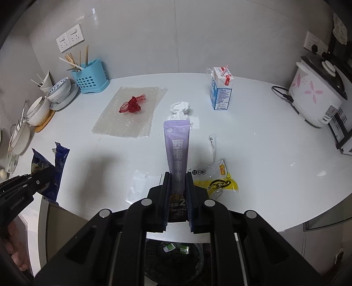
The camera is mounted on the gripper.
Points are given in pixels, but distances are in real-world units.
<question>Judging from the image, how far is point (x=117, y=167) from point (x=173, y=58)? Reply in plain English.</question>
<answer>Estimated: 42.1 centimetres.</answer>
<question>Can you measure point (x=113, y=138) to point (x=226, y=64)? Reply in plain English.</question>
<answer>47.1 centimetres or so.</answer>
<question>Any idea how far point (x=135, y=88) is from point (x=231, y=57)? Reply in plain English.</question>
<answer>37.4 centimetres or so.</answer>
<question>Estimate the distance between the camera and point (x=226, y=64). Reply in plain English.</question>
<answer>Estimated at 43.6 centimetres.</answer>
<question>Camera distance of point (x=135, y=88)? Reply in plain English.</question>
<answer>I'd say 44.4 centimetres.</answer>
<question>Estimate the camera's range to point (x=82, y=141). Reply in plain English.</question>
<answer>That's 33.8 centimetres.</answer>
